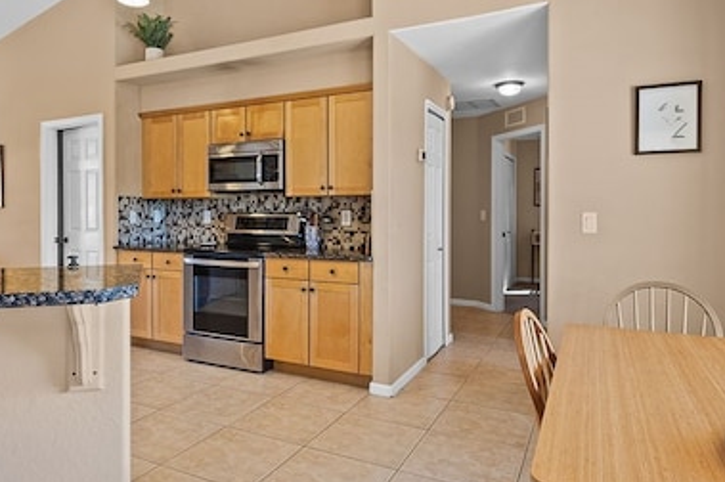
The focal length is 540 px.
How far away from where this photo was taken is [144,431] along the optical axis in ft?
9.93

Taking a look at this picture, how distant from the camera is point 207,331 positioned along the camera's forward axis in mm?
4285

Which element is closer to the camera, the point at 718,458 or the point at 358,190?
the point at 718,458

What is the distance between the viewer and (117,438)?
60.3 inches

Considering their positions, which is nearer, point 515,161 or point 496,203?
point 496,203

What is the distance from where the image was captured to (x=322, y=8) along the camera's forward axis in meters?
4.13

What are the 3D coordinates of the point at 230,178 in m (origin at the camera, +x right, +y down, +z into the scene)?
(-1.14, -0.53, 4.40)

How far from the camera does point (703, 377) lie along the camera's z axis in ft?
5.93

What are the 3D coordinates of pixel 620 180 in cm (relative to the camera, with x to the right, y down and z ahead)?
(143, -36, 321)

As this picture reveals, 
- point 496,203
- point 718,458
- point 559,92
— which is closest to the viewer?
point 718,458

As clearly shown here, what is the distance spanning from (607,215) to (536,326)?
1.41 metres

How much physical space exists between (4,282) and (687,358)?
217 centimetres

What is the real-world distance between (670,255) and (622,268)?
0.79 ft

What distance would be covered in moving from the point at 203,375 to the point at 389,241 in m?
1.75

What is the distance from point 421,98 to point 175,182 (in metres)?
2.29

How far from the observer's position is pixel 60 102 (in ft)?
15.5

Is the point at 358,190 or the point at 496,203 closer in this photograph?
the point at 358,190

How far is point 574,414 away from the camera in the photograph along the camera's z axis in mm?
1467

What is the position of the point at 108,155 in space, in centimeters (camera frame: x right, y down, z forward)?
(-233, -77, 457)

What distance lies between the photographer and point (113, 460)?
1.53 m

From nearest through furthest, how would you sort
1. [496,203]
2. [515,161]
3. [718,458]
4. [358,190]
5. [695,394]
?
[718,458], [695,394], [358,190], [496,203], [515,161]

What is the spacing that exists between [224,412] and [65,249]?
9.12 feet

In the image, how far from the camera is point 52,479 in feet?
4.90
